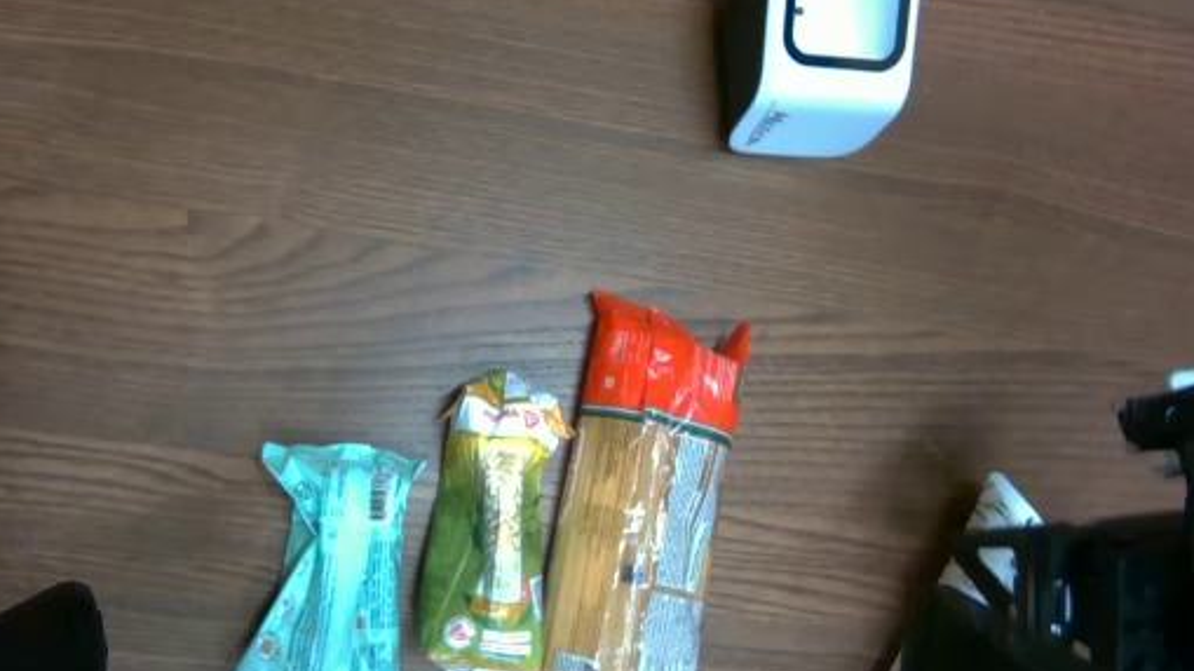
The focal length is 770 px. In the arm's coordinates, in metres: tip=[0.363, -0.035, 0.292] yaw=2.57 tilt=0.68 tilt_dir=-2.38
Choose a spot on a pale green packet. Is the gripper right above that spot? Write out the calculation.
Pale green packet: pixel (317, 669)
Spot straight below the gripper: (380, 546)
Error right in the picture ≈ -0.026 m
Error up in the picture ≈ -0.054 m
Picture right, in the arm's axes = (cos(yaw), sin(yaw)) = (cos(2.57), sin(2.57)) = (-0.841, 0.541)
Picture up, in the arm's axes = (-sin(yaw), cos(yaw)) = (-0.541, -0.841)
Move = error right × picture right + error up × picture up = -0.026 × (-0.841, 0.541) + (-0.054) × (-0.541, -0.841) = (0.051, 0.031) m
Goal = tip + move = (0.363, -0.035) + (0.051, 0.031) = (0.414, -0.004) m
Distance to move = √(0.051² + 0.031²) = 0.060 m
Lined up (within 0.02 m)? 0.060 ≥ 0.02, so no
